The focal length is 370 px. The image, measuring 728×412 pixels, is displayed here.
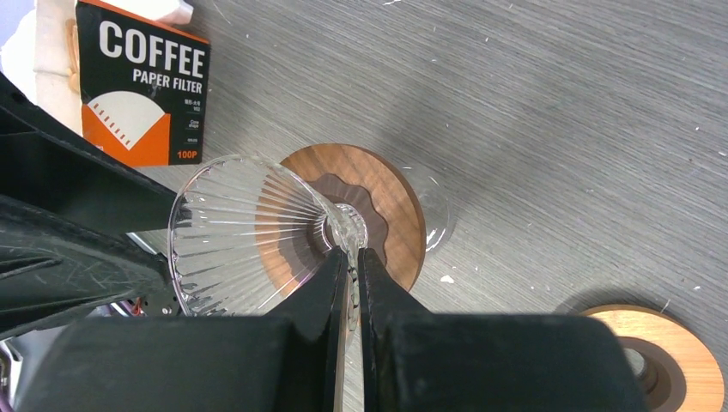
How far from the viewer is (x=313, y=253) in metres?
0.202

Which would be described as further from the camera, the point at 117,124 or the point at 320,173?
the point at 117,124

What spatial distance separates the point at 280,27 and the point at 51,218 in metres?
0.294

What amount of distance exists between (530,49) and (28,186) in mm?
312

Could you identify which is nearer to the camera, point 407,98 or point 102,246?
point 102,246

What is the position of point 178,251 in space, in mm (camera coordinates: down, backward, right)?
(18, -163, -80)

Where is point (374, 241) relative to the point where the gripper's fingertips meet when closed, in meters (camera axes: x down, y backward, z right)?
(-0.003, -0.037, 0.011)

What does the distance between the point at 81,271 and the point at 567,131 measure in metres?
0.301

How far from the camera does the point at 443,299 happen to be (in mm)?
327

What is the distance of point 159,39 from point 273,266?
0.274 m

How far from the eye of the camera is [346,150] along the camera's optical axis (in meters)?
0.185

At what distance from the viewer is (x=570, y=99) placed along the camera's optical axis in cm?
26.8

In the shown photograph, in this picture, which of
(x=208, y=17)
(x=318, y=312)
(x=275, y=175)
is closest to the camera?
(x=318, y=312)

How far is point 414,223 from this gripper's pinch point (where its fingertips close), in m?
0.042

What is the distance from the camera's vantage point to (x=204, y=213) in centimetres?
16.6

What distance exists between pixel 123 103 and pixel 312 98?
6.55 inches

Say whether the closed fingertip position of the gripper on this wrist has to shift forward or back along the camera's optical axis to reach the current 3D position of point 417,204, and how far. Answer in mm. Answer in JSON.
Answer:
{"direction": "forward", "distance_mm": 32}

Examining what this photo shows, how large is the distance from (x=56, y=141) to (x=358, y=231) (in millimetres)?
134

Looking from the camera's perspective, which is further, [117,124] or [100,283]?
[117,124]

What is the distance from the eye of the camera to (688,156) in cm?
24.5

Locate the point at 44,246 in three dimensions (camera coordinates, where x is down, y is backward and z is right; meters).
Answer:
(0.012, -0.126, -0.108)

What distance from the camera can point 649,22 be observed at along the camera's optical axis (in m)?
0.244

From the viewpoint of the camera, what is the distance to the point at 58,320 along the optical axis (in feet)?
0.500

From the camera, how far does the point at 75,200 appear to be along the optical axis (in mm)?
162

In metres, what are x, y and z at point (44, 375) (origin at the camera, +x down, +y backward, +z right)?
(0.014, -0.031, -0.027)

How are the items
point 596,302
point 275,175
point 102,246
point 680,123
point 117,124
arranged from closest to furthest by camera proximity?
point 102,246 → point 275,175 → point 680,123 → point 596,302 → point 117,124

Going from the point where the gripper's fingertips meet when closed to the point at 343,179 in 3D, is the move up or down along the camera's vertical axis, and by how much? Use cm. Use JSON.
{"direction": "up", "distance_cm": 3.4}
